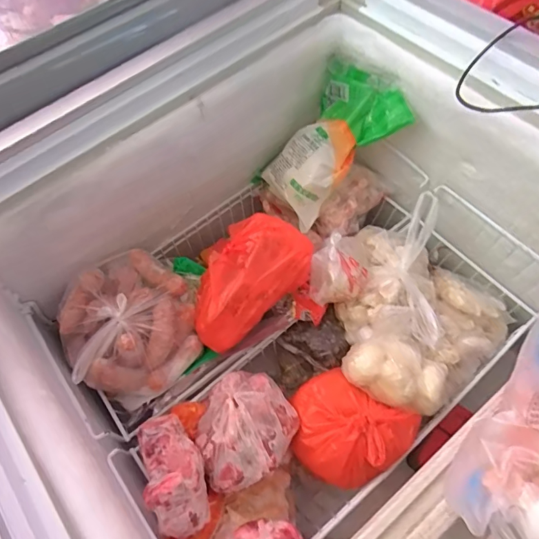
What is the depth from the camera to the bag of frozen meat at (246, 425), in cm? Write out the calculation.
Edge pixels: (238, 370), (238, 490)
Actual size across the line of sight ≈ 18.6 cm
Size in the image = 490 − 370 = 120 px
Focal length ≈ 420 px
Distance = focal length × actual size / size in the image = 420 × 18.6 / 120 = 65.1 cm
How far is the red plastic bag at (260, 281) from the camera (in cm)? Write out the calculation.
Edge pixels: (195, 331), (304, 235)
Actual size across the line of sight ≈ 24.6 cm
Size in the image = √((304 − 195)² + (331 − 235)²) = 145 px
Distance = focal length × actual size / size in the image = 420 × 24.6 / 145 = 71.3 cm
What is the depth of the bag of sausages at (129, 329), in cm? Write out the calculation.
Edge pixels: (132, 249), (132, 410)
Actual size across the line of sight ≈ 27.8 cm
Size in the image = 410 − 249 = 161 px
Distance = focal length × actual size / size in the image = 420 × 27.8 / 161 = 72.5 cm
